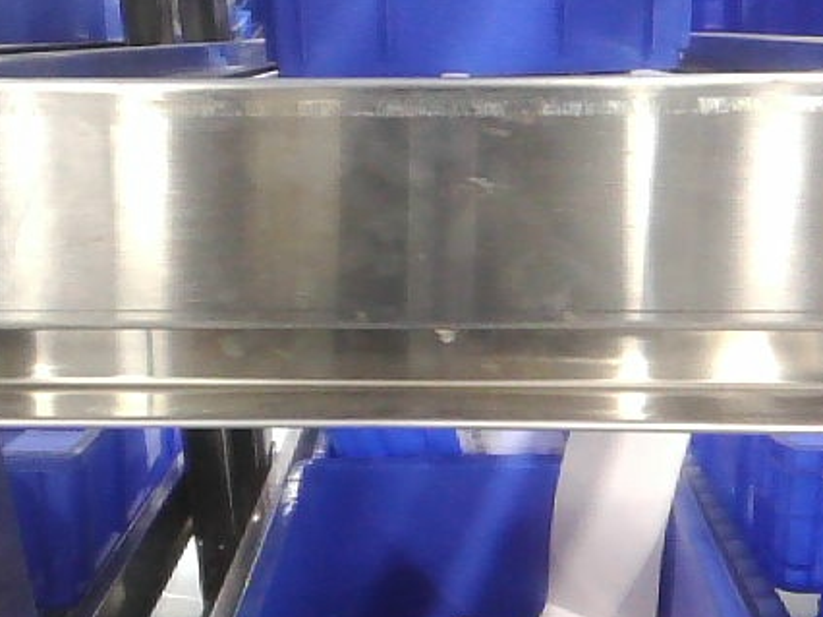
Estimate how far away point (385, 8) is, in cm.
73.8
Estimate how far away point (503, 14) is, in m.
0.738
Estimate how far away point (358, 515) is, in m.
0.894
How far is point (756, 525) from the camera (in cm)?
103.3
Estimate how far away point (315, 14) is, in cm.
74.5
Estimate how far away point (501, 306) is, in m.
0.267
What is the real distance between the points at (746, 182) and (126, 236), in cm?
17.0
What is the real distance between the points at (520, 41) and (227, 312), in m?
0.531
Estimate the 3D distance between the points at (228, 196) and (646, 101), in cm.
11.5
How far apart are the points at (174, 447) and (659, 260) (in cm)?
107.5
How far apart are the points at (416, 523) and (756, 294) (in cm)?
67.0
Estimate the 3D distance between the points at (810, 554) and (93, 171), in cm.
90.6
